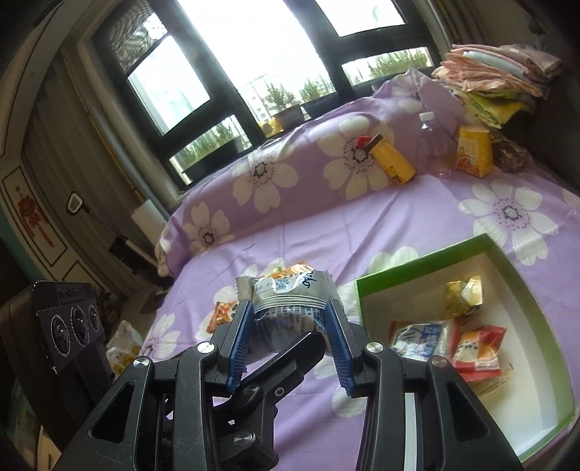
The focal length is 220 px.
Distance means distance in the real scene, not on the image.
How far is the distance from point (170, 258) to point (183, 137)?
0.889 meters

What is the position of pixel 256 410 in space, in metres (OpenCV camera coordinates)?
(-0.013, 0.064, 0.071)

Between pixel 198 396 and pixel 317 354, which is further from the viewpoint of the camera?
pixel 317 354

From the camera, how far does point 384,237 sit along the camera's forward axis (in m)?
0.395

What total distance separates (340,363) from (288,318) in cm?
4.2

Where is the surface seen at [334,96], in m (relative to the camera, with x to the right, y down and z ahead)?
(0.259, -0.849, 1.023)

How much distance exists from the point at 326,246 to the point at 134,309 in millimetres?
2040

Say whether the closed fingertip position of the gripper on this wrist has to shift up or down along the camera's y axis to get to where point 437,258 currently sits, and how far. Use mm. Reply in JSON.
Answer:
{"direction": "up", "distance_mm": 24}

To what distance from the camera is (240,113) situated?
1083 mm

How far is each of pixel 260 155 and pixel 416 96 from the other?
0.517 metres

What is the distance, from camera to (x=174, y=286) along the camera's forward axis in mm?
666

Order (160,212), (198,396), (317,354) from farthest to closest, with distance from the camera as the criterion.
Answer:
(160,212), (317,354), (198,396)

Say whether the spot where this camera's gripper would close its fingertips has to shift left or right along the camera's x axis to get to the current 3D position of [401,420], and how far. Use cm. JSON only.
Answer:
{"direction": "right", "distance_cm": 3.1}

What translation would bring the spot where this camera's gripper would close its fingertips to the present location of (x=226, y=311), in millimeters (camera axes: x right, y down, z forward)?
(-122, 87, 285)

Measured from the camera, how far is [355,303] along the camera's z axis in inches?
12.78

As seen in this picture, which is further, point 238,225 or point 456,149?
point 238,225

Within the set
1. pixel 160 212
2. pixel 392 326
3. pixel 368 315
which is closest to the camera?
pixel 392 326

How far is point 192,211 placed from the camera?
0.771 m

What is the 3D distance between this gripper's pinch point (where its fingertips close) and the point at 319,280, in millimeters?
26

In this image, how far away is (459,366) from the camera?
15.0cm

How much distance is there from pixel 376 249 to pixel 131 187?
1461mm

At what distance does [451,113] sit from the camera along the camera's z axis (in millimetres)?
379

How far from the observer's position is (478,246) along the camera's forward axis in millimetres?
218

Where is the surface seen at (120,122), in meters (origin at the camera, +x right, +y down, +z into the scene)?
(-1.088, -0.817, 0.971)

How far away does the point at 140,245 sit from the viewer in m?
1.356

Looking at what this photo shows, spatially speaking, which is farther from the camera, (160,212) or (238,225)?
(160,212)

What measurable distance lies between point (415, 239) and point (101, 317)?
2589 millimetres
